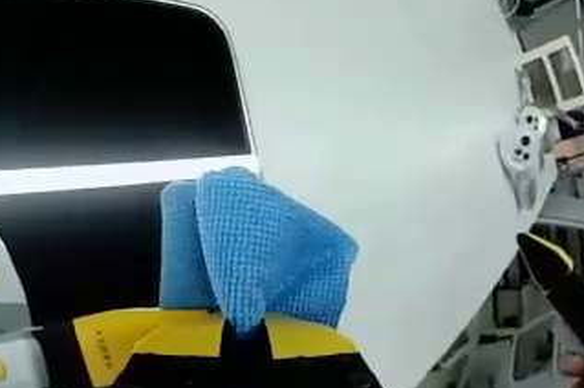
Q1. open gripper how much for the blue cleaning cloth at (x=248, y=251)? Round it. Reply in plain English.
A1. To grasp the blue cleaning cloth at (x=248, y=251), the gripper must open about 5 cm.

